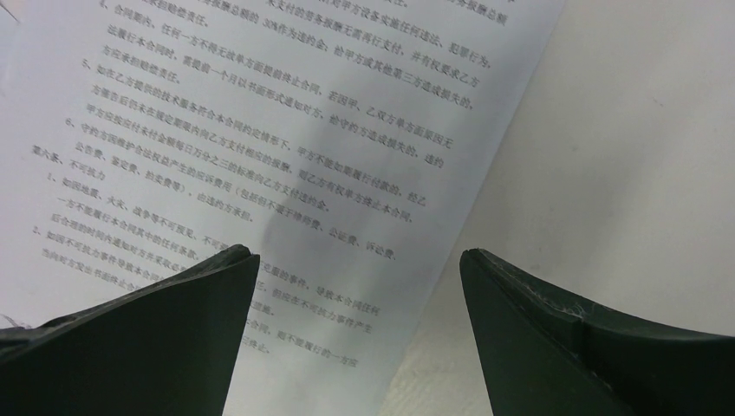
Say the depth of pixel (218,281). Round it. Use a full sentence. Relative to the camera, pixel (218,281) sits at a depth of 4 inches.
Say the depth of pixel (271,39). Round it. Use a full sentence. Relative to the camera, pixel (271,39) sits at a depth of 6 inches.
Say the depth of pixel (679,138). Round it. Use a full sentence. Relative to the camera, pixel (679,138) sits at a depth of 6 inches.
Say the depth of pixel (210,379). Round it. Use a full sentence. Relative to the camera, pixel (210,379) sits at a depth of 4 inches.
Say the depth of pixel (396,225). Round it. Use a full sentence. Relative to the camera, pixel (396,225) sits at a depth of 6 inches.
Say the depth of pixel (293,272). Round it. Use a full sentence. Relative to the camera, pixel (293,272) sits at a depth of 7 inches.
